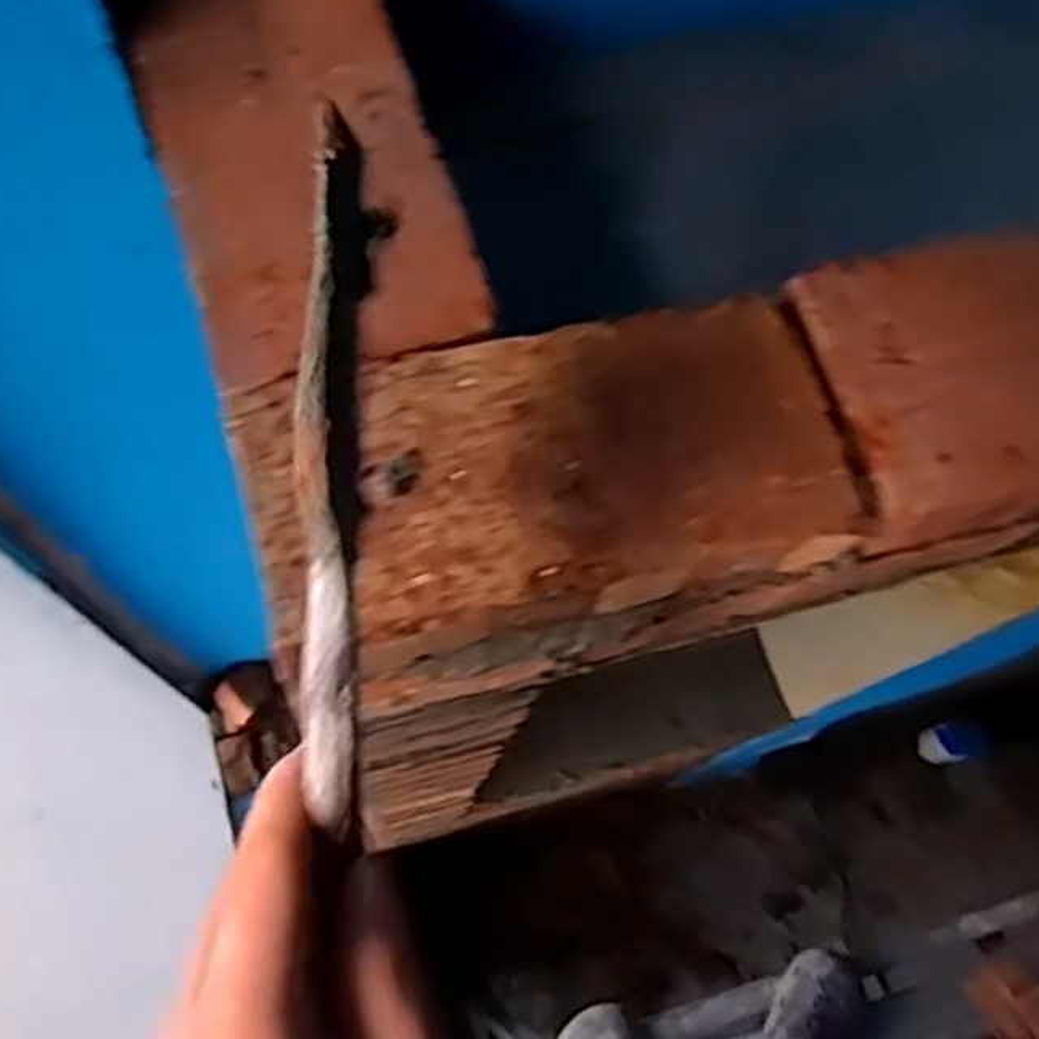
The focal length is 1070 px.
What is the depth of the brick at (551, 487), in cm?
41.0
